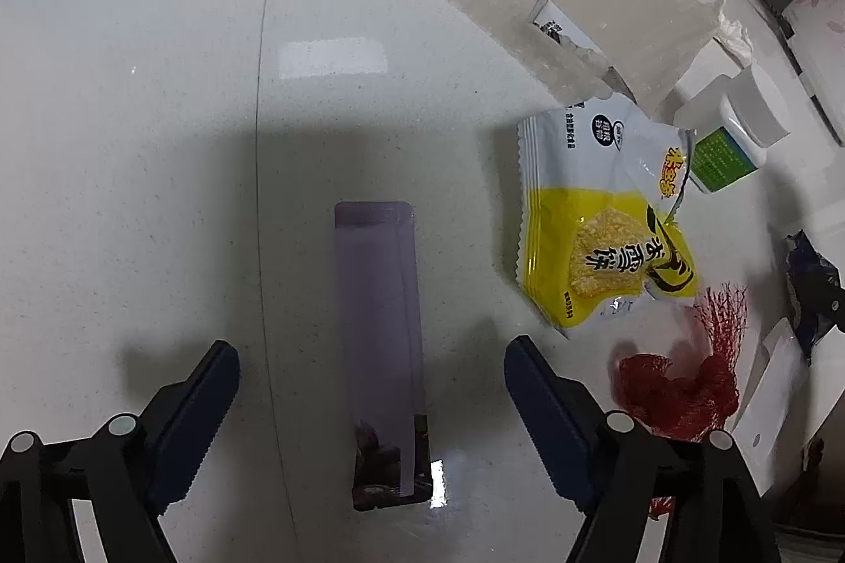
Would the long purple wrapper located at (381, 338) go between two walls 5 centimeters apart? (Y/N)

Y

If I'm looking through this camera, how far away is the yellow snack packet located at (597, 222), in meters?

The depth is 0.105 meters.

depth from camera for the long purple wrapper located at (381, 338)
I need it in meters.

0.126 meters or so.

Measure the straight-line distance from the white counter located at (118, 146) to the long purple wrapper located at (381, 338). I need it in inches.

Roughly 5.1 inches.

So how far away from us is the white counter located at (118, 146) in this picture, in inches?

5.3 inches or so.

